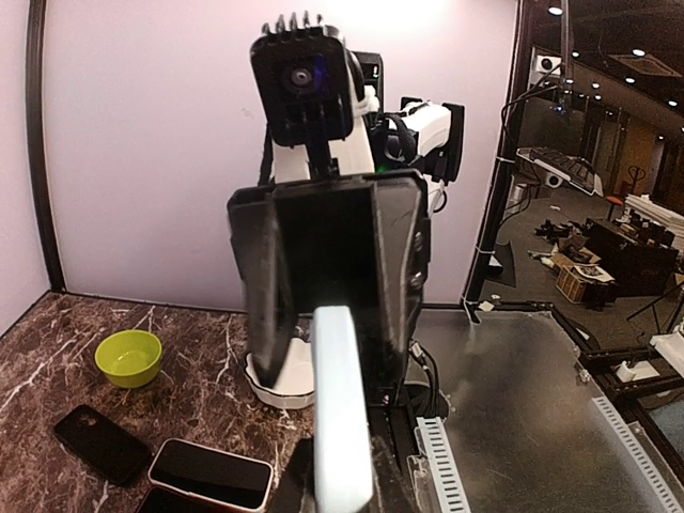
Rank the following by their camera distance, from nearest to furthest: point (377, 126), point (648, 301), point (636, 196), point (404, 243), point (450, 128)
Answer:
point (404, 243)
point (377, 126)
point (450, 128)
point (648, 301)
point (636, 196)

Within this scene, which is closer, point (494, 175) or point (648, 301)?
point (494, 175)

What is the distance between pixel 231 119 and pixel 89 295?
51.0 cm

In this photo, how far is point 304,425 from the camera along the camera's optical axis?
0.490 metres

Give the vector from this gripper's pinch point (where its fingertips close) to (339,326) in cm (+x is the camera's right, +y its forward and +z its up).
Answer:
(-0.1, 1.1, 3.4)

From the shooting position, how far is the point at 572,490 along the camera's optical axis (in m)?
0.376

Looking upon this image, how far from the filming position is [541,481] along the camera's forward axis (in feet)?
1.302

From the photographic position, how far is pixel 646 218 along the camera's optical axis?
10.317 feet

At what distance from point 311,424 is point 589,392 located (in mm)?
535

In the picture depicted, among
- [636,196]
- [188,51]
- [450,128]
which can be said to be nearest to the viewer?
[450,128]

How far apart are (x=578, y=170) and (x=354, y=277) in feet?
2.190

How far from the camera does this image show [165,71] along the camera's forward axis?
0.593 metres

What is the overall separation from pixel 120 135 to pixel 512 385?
2.983ft

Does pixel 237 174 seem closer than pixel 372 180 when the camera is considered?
No

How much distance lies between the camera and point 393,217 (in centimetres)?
15.0

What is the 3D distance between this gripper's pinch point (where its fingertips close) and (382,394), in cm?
49.5

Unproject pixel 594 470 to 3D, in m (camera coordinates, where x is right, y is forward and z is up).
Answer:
(0.405, 0.399, -0.329)

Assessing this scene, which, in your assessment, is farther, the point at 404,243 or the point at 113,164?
the point at 113,164

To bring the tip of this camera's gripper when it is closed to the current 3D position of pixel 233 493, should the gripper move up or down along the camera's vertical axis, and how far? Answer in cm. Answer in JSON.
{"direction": "down", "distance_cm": 22.4}

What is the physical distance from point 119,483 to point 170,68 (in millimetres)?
691

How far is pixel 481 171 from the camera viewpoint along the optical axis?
2.305ft

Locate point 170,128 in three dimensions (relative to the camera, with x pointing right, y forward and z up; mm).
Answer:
(-319, 642, 253)

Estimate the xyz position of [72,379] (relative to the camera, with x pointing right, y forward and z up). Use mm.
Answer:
(-432, 479, -202)

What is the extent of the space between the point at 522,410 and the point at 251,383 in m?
0.446

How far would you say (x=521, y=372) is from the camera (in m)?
0.623

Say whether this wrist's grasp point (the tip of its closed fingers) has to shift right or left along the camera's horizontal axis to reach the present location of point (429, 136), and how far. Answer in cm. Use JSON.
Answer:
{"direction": "right", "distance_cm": 10.7}

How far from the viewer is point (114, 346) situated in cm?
52.5
